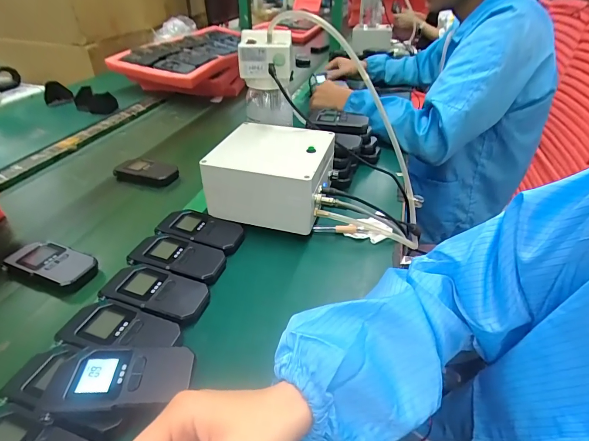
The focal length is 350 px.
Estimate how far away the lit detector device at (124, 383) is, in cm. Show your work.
Edge pixels: (49, 382), (191, 375)
Real size: about 12.5 cm
Apparent size = sqrt((191 - 49)^2 + (382 - 375)^2) = 142 px
Depth = focal length * real size / apparent size = 350 * 12.5 / 142 = 30.8 cm
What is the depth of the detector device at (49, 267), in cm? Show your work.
Edge pixels: (14, 252), (91, 278)
Real size: about 10.8 cm
Apparent size = sqrt((91 - 14)^2 + (278 - 252)^2) = 81 px
Depth = focal length * real size / apparent size = 350 * 10.8 / 81 = 46.7 cm
